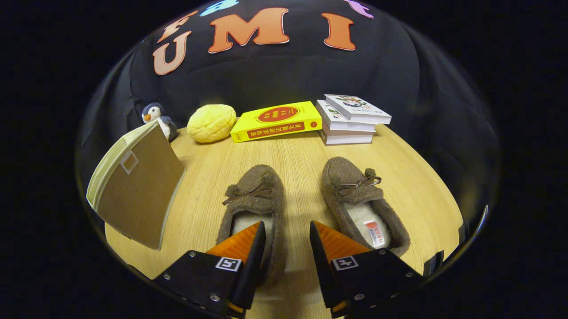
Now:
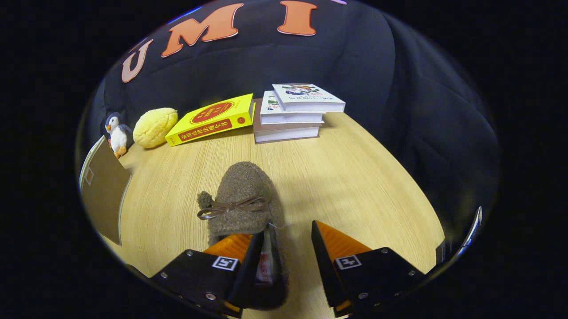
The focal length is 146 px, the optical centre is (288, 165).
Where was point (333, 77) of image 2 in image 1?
[371, 90]
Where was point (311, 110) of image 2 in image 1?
[368, 121]
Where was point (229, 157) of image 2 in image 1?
[307, 156]
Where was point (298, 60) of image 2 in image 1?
[343, 73]
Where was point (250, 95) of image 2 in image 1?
[310, 103]
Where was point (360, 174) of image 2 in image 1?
[406, 172]
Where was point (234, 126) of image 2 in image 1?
[306, 128]
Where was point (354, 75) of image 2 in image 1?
[388, 89]
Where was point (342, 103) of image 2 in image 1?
[389, 116]
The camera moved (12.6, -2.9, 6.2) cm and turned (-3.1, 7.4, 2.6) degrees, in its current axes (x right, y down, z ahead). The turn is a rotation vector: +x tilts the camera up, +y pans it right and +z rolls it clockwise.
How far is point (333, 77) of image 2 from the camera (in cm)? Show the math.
In image 1: (371, 90)
Lens distortion: too large to triangulate
Depth by eye: about 52.3 cm
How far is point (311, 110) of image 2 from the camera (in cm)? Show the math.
In image 1: (368, 121)
Lens distortion: too large to triangulate
Depth by eye: about 32.6 cm
